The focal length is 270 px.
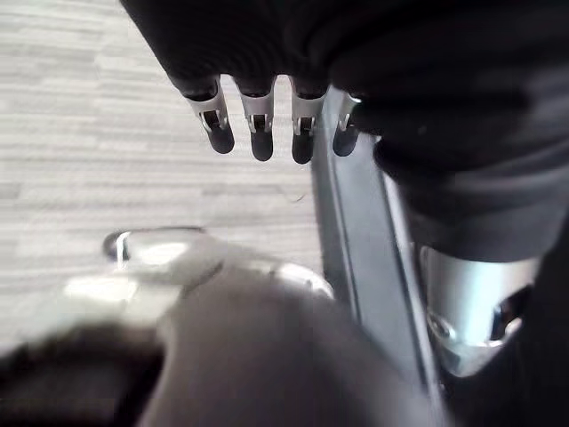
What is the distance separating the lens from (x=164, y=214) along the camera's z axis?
0.55m

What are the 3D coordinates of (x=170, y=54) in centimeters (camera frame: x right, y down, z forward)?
(-3.5, -4.7, 7.7)

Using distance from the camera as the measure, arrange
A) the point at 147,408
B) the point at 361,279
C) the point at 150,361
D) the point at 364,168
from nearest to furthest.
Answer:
1. the point at 147,408
2. the point at 150,361
3. the point at 361,279
4. the point at 364,168

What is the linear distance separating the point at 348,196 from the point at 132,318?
417 mm

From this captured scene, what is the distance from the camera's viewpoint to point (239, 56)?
0.07 m

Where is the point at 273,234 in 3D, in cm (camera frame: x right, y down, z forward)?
(-4.3, 3.0, 60.4)

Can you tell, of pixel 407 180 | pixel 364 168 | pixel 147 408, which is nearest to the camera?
pixel 407 180

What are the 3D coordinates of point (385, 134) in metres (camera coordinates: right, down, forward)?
(0.024, -0.022, 0.070)

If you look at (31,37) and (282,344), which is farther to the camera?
(31,37)

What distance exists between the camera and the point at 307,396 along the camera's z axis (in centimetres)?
11.6

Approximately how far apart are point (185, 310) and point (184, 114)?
57.4 centimetres

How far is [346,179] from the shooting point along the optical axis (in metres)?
0.53

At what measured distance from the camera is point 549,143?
5.1 cm

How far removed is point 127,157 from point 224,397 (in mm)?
586

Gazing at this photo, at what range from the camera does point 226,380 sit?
11.7 centimetres

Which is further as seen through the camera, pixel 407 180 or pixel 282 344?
pixel 282 344

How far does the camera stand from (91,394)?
0.15 meters

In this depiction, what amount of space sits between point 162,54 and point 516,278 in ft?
0.39

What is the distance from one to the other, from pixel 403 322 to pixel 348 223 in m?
0.20

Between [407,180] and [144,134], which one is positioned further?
[144,134]

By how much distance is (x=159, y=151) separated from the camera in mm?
582

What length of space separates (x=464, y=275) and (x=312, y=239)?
1.774 feet

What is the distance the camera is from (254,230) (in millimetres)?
597
